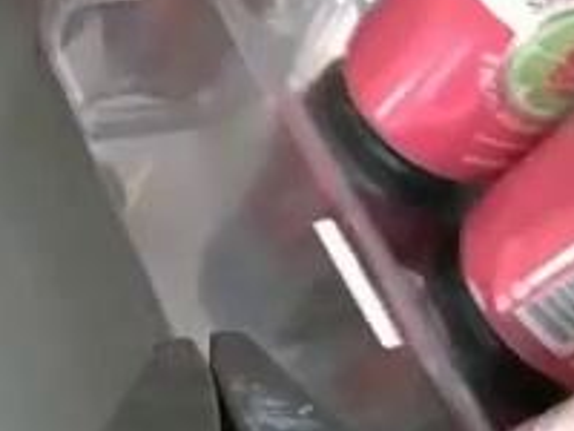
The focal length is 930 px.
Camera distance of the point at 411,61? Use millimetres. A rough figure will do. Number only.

276

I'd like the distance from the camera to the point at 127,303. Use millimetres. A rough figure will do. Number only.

231

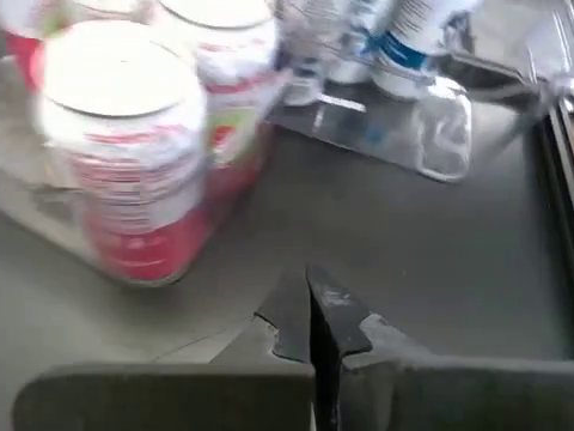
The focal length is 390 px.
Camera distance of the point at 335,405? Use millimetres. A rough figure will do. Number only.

72

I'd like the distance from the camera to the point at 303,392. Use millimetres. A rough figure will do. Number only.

35

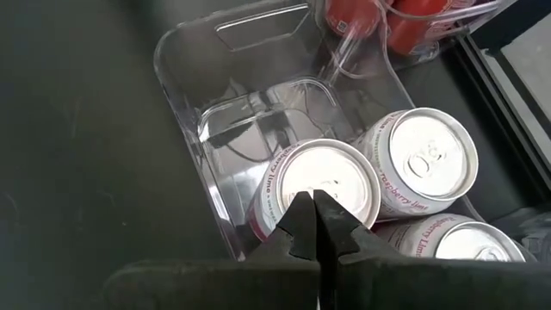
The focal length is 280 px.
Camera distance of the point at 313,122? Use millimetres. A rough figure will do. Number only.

294

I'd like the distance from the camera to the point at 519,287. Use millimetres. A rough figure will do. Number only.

35

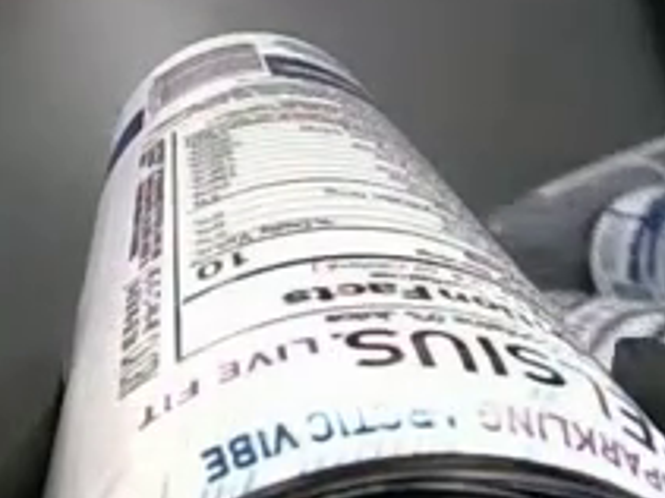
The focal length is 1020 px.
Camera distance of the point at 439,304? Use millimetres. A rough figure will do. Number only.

79

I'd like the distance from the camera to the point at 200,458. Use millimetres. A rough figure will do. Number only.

65

